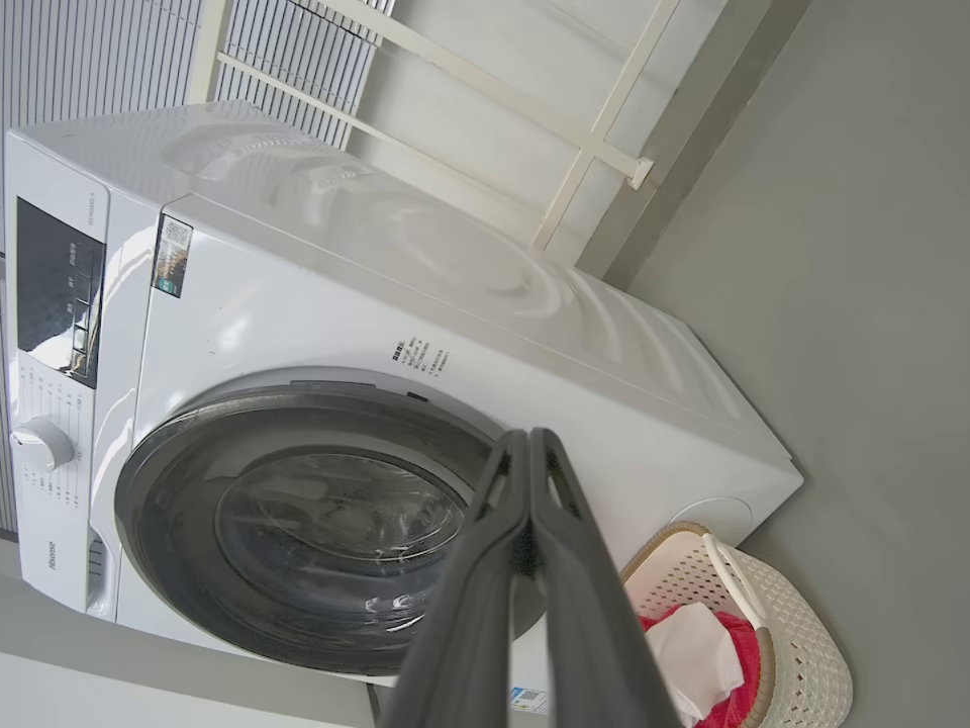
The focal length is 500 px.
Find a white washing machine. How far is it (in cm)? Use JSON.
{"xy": [287, 337], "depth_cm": 43.9}
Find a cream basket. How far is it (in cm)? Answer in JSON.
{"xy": [687, 569], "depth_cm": 57.4}
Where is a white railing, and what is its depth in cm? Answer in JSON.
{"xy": [583, 138], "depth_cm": 109.5}
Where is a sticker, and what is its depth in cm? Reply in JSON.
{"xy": [175, 231], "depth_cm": 39.3}
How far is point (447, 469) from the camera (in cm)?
48.1
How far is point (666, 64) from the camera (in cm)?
117.9
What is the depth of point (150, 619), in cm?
62.7
